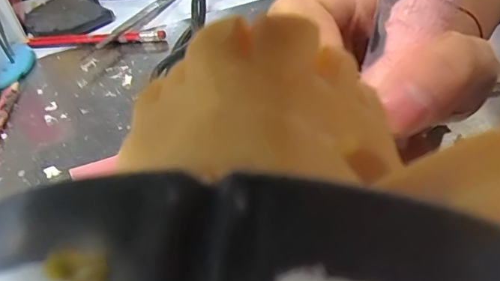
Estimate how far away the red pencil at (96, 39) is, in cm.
34.6
